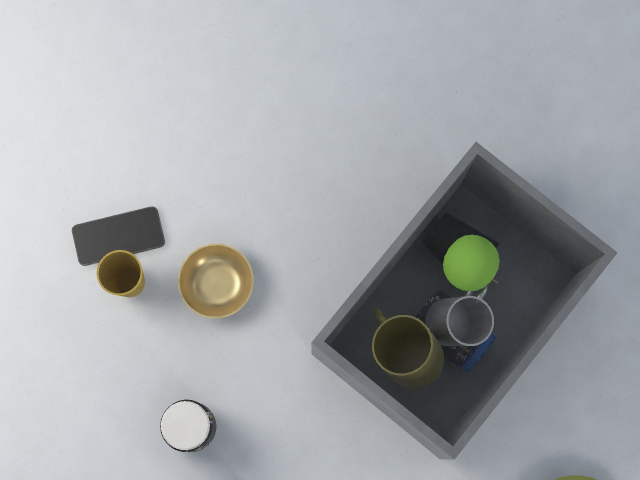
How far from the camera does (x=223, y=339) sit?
2082 millimetres

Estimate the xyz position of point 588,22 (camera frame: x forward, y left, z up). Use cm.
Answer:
(217.0, -44.6, 36.1)

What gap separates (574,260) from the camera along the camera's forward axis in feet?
6.664

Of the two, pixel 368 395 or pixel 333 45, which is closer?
pixel 368 395

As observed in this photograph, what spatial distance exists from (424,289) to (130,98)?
573 mm

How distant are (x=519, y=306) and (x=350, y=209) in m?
0.312

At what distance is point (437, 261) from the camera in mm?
2101

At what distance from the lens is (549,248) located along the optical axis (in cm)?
207.5

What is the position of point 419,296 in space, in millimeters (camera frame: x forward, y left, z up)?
(2092, -159, -90)

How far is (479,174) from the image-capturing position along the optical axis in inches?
78.55

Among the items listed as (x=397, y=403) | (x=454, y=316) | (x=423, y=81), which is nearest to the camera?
(x=397, y=403)

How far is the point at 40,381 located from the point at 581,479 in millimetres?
862

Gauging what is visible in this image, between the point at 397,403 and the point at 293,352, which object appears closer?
the point at 397,403

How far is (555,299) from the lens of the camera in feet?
6.862

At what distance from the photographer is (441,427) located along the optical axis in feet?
6.752

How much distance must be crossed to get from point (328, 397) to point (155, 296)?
32.0 cm

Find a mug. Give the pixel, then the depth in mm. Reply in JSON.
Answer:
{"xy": [407, 350], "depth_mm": 1972}

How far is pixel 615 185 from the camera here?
2125 millimetres
